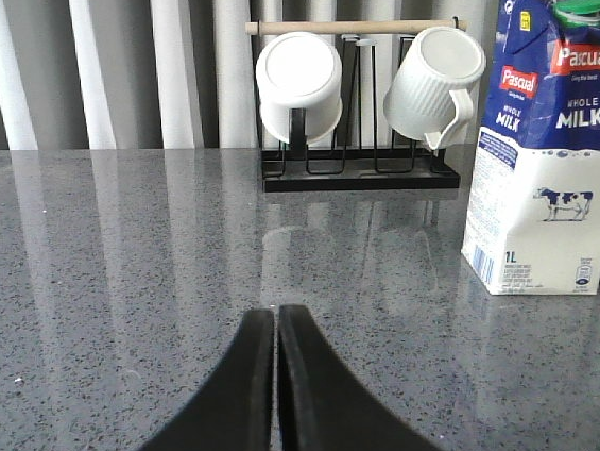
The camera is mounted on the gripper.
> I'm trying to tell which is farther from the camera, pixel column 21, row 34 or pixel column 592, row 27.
Farther: pixel column 21, row 34
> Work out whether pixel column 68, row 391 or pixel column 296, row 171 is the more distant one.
Pixel column 296, row 171, it's more distant.
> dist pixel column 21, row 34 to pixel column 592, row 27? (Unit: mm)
Close to 669mm.
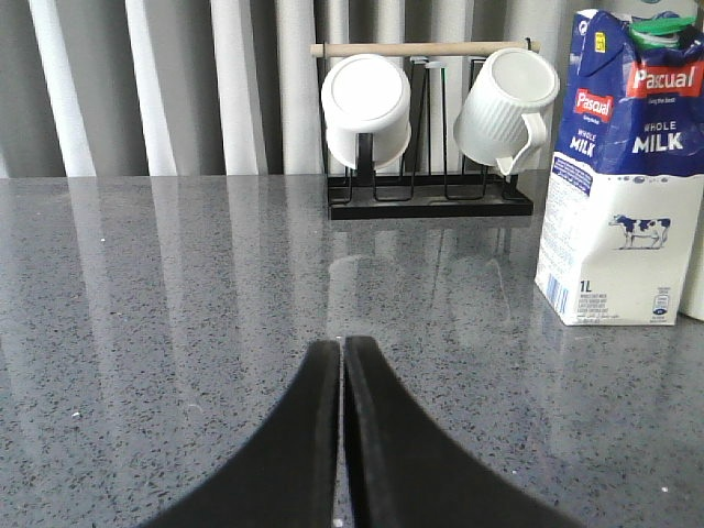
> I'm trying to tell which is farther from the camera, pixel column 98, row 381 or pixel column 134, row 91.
Farther: pixel column 134, row 91
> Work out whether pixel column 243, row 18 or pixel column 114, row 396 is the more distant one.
Pixel column 243, row 18, it's more distant.
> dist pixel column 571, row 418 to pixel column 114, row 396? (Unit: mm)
Close to 252mm.
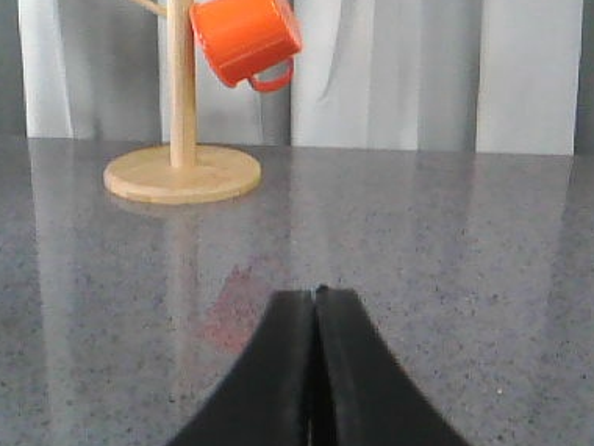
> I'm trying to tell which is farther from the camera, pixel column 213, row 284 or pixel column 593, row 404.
Farther: pixel column 213, row 284
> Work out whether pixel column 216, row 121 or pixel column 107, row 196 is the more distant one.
Pixel column 216, row 121, it's more distant.
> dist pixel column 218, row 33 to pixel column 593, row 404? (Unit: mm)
Close to 375mm.
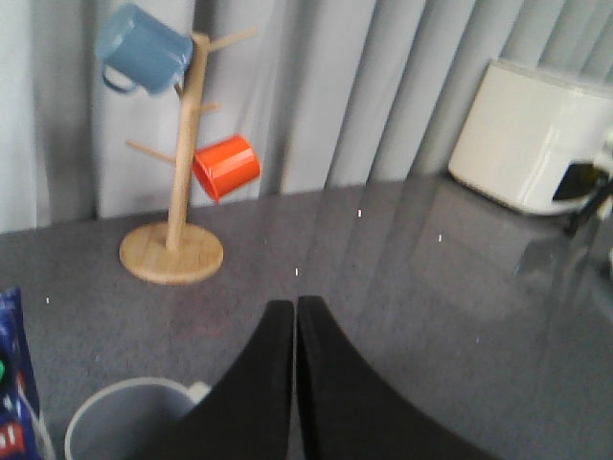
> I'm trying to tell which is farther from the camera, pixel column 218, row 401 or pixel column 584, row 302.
Farther: pixel column 584, row 302
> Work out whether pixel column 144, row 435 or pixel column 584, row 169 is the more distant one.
Pixel column 584, row 169, it's more distant.
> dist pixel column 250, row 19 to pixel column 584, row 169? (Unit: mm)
Close to 731mm.
